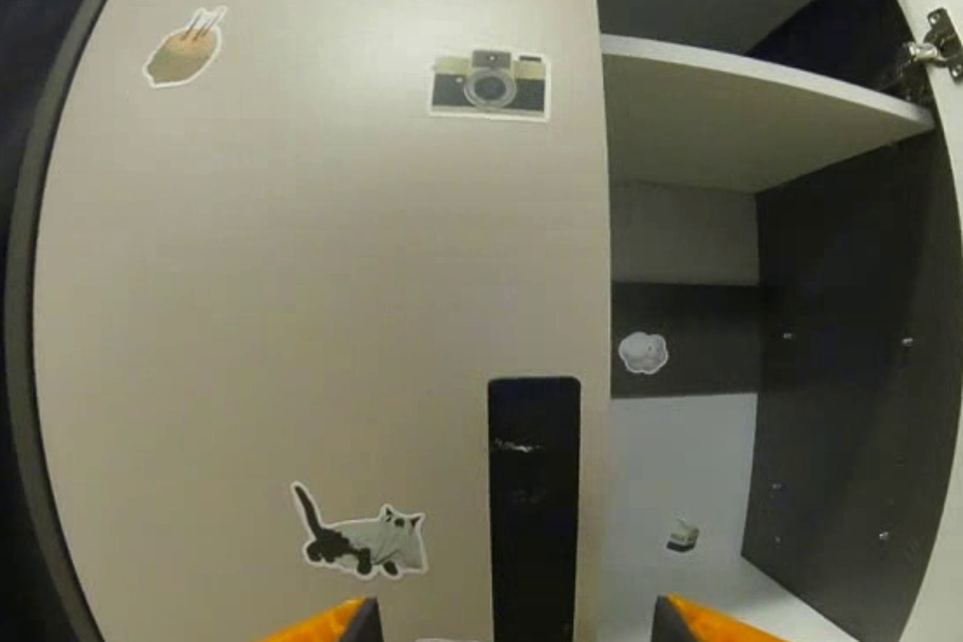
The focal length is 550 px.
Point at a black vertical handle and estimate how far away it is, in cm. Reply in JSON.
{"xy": [529, 401], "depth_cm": 17.5}
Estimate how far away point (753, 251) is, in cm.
50.3
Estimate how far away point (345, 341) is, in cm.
20.2
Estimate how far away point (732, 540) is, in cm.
53.7
